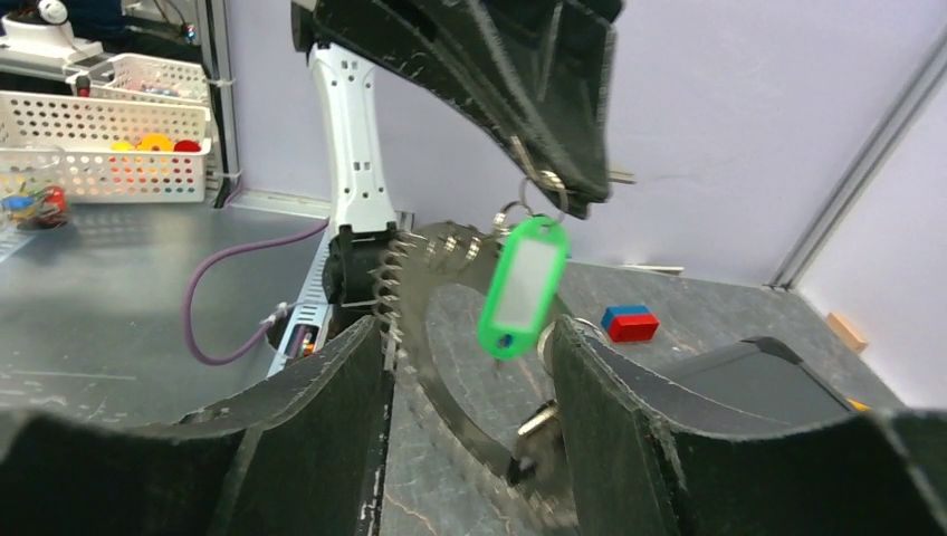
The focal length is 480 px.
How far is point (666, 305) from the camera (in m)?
0.75
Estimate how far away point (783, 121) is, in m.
0.76
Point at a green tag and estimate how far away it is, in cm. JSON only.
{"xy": [531, 267], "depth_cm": 14.8}
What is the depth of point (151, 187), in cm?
69.0
